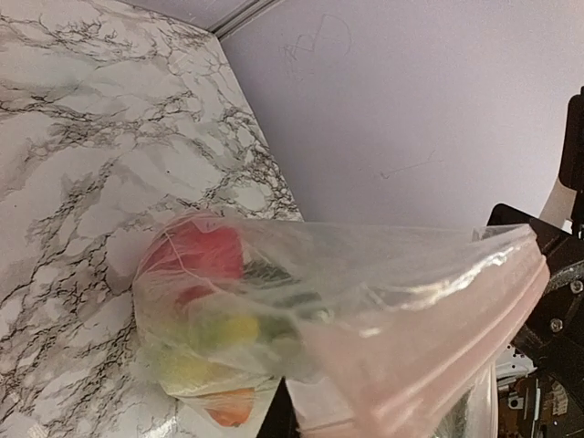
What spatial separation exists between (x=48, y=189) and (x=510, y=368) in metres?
0.642

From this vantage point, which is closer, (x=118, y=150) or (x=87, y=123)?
(x=87, y=123)

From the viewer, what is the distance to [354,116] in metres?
0.567

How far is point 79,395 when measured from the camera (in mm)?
165

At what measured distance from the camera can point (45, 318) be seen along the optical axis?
0.545ft

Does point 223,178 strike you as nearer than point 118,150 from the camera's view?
No

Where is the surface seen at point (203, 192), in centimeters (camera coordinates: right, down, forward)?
(-12.1, -4.1, 38.0)

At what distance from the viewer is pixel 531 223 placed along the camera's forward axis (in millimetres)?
128

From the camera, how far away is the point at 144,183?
299mm

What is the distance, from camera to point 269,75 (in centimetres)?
59.7

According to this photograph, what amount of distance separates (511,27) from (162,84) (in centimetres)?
62.5

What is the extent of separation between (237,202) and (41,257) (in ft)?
0.948

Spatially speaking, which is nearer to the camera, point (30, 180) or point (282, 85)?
point (30, 180)

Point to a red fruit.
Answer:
(196,255)

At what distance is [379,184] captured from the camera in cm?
58.8

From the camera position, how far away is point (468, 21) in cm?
43.5

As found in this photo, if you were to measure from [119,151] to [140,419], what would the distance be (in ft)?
0.848

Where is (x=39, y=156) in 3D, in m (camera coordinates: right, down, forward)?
(-0.222, -0.059, 0.196)
